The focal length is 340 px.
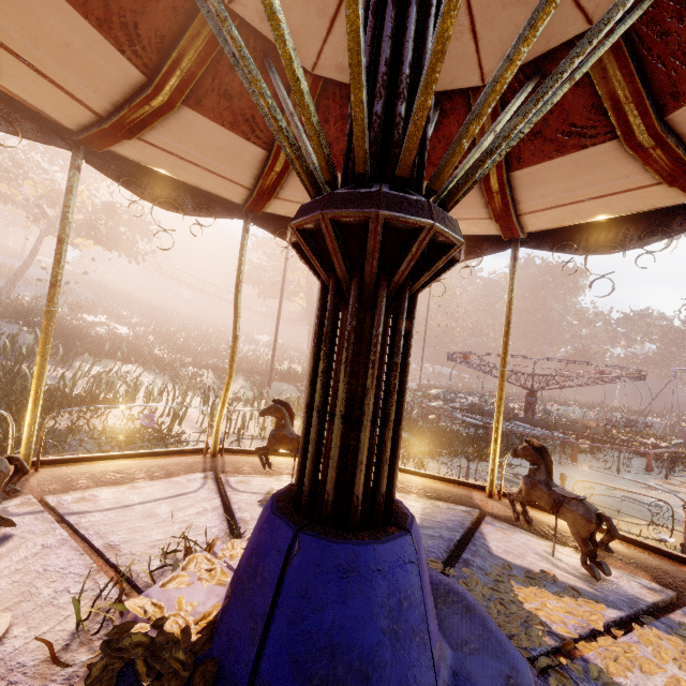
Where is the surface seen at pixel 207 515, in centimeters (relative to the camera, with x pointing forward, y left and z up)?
(322, 127, -162)

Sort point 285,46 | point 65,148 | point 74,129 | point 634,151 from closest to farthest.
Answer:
point 285,46 → point 634,151 → point 74,129 → point 65,148

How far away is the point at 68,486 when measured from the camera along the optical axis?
3.44m

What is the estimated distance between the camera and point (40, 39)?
227 cm

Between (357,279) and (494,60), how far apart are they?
248 centimetres

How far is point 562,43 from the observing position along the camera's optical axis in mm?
2309

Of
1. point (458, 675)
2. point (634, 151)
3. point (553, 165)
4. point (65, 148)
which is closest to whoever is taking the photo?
point (458, 675)

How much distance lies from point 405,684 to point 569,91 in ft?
11.7

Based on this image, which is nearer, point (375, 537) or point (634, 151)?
point (375, 537)

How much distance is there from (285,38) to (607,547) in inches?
159

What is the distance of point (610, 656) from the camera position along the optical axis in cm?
211

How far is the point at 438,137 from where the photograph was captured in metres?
3.14

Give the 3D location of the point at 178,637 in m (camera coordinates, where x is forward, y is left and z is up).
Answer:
(1.24, 0.60, -1.07)

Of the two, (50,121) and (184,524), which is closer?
(184,524)

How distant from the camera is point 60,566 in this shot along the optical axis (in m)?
2.29

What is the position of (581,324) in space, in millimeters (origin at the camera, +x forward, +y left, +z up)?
(62656, -43566, 3427)

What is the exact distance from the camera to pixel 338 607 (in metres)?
1.05

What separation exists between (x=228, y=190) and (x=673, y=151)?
13.6 feet

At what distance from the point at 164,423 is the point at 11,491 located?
7.26 meters

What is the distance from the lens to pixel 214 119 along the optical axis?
2.96 m

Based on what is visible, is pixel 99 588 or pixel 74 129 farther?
pixel 74 129

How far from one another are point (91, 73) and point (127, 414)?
8.43m

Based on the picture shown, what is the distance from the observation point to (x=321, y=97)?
2986mm
